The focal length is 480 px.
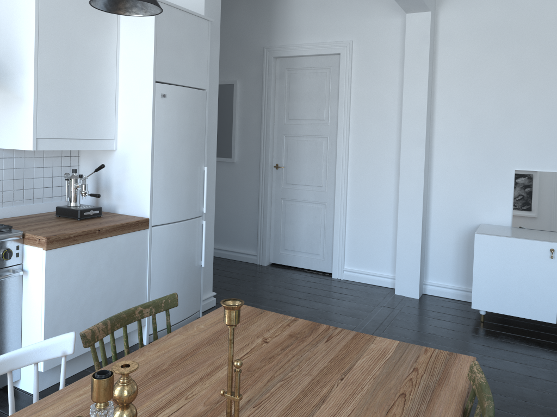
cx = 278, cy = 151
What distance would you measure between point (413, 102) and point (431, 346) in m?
2.13

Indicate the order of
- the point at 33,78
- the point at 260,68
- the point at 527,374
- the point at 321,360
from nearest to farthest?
the point at 321,360
the point at 33,78
the point at 527,374
the point at 260,68

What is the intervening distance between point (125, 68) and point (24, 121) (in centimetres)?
78

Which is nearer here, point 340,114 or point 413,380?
point 413,380

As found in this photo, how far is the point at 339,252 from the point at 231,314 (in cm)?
416

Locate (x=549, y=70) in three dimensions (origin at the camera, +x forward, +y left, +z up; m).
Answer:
(4.10, -2.32, 0.70)

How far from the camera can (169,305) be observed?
1.87 m

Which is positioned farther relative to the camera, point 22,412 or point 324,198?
point 324,198

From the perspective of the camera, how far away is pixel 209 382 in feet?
4.72

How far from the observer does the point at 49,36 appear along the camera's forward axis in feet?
9.46

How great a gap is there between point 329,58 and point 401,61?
78 cm

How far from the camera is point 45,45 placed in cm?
287

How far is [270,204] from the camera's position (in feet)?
17.8

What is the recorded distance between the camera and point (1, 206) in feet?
10.0

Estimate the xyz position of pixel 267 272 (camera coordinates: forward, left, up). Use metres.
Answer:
(5.14, 0.11, -1.30)

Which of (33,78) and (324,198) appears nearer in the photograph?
(33,78)

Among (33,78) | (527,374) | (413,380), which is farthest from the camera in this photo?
(527,374)

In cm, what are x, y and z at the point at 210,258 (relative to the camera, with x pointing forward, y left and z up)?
(403, 57, -90)

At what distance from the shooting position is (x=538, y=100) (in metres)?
4.14

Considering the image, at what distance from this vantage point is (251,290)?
4520 millimetres

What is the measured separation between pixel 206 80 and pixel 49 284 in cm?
185

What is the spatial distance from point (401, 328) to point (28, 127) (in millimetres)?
3019

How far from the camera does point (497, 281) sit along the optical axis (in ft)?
12.4
